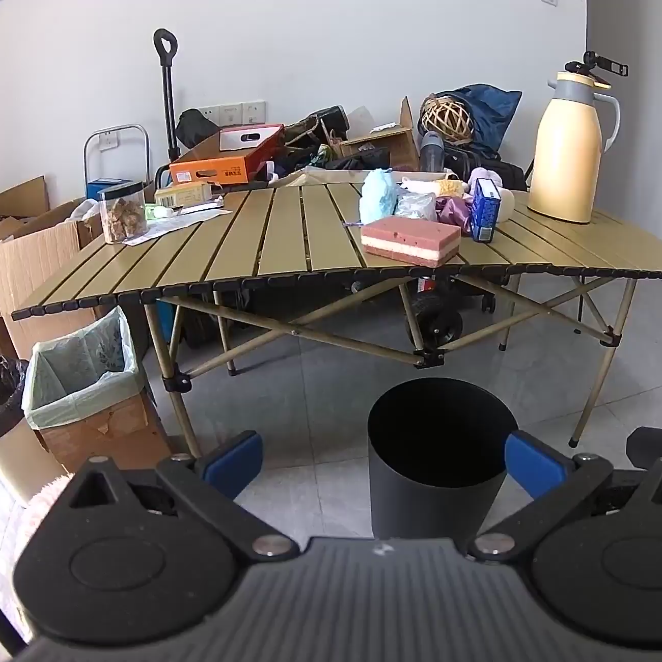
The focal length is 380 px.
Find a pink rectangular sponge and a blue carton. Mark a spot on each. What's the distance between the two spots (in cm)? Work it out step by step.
Pink rectangular sponge: pixel (397, 238), depth ≈ 41.9 cm
Blue carton: pixel (488, 198), depth ≈ 45.2 cm
Offset in the image plane ≈ 13.5 cm
Depth offset = 45.2 - 41.9 = 3.3 cm
Straight-line distance = sqrt(offset in the image plane^2 + depth offset^2) = sqrt(13.5^2 + 3.3^2) = 13.9 cm
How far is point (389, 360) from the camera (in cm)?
111.9
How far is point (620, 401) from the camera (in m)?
0.976
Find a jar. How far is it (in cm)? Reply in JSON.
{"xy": [120, 203], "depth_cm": 48.9}
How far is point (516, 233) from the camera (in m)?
0.565
